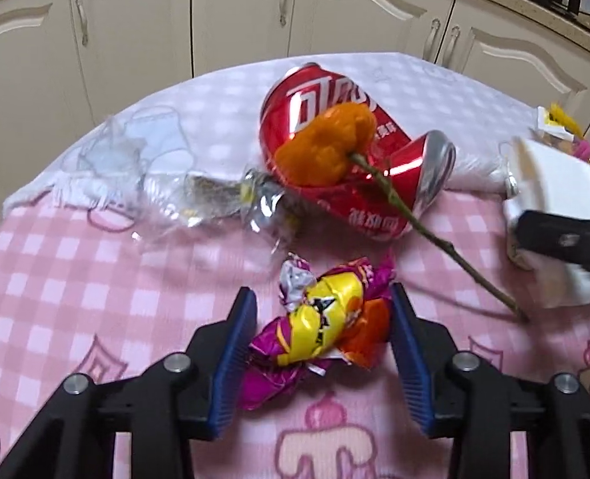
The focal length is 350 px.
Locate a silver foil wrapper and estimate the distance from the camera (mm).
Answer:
[259,196], 151 mm

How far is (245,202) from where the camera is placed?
15.3 cm

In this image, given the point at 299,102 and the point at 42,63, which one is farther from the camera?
the point at 42,63

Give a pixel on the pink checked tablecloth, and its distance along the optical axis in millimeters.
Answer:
[88,282], 139 millimeters

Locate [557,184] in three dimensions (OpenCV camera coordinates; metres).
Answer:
(0.127, -0.024, 0.134)

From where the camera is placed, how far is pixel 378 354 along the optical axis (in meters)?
0.11

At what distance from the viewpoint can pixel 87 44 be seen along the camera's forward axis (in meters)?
0.72

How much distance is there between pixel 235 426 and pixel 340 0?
34.93 inches

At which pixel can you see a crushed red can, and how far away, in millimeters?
(316, 93), 155 millimeters

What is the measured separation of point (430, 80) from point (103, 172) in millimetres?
282

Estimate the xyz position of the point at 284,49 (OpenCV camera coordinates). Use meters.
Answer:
(-0.036, -0.534, 0.890)

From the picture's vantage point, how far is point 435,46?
665 millimetres

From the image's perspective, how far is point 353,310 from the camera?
0.10 meters

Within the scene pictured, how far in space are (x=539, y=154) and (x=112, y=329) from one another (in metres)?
0.22

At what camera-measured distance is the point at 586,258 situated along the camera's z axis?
9.2cm

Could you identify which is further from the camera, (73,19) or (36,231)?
(73,19)

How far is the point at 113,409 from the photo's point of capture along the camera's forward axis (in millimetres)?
68

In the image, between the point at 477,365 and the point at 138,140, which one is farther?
the point at 138,140

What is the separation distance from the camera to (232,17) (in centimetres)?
89.6

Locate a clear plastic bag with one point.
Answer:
[133,151]

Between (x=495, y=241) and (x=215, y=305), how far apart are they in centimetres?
15.0

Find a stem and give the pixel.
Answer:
[446, 245]
